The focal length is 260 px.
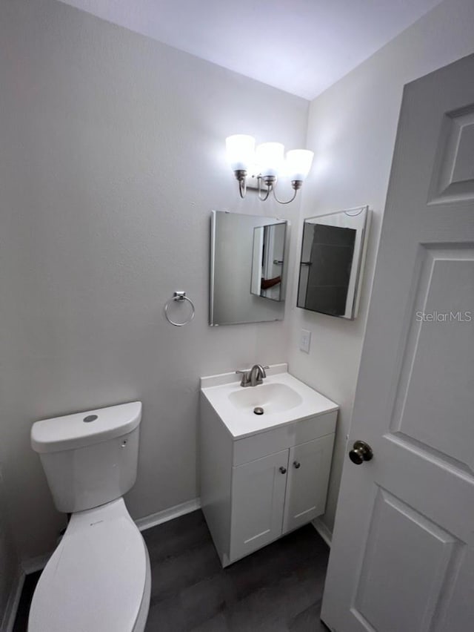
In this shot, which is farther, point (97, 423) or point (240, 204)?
point (240, 204)

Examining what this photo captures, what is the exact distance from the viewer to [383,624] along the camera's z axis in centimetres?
88

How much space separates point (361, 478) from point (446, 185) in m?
0.94

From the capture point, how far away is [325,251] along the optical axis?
1.34 meters

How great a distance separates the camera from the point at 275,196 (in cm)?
146

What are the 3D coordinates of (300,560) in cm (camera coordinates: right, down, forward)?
(34, 131, 139)

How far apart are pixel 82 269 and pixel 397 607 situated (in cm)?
167

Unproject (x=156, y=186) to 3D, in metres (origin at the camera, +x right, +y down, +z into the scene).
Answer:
(-0.37, -0.60, 1.20)

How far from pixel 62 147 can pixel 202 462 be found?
170cm

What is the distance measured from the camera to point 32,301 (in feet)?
3.53

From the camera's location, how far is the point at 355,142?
1196 mm

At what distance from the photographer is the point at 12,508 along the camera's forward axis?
1199mm

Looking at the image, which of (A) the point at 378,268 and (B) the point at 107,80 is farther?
(B) the point at 107,80

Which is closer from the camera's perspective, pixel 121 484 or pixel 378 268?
pixel 378 268

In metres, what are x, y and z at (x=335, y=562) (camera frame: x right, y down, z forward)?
(0.39, 0.98, 1.03)

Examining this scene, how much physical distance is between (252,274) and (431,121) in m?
0.97

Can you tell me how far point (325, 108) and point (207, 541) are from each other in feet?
7.99

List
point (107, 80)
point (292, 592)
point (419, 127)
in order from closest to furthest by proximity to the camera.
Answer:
1. point (419, 127)
2. point (107, 80)
3. point (292, 592)

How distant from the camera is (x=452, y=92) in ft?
2.03

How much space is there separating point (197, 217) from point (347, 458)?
1.24 meters

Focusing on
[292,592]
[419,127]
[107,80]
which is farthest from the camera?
[292,592]

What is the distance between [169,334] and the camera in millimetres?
1359

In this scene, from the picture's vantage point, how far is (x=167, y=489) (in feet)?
5.05
